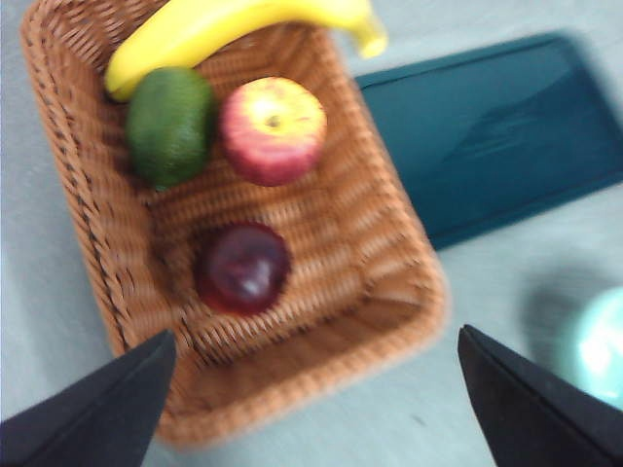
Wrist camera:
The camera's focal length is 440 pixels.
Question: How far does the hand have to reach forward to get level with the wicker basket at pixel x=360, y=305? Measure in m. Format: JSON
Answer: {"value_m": 0.178}

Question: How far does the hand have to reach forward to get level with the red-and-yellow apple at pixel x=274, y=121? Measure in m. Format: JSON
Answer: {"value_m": 0.177}

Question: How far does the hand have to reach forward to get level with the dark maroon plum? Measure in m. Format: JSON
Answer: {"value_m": 0.127}

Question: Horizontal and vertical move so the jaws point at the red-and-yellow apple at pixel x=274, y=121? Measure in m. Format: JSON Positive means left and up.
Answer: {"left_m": 0.029, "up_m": 0.041}

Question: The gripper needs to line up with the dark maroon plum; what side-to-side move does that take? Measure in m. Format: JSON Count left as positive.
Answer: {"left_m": 0.044}

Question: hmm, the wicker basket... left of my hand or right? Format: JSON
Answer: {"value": "right"}

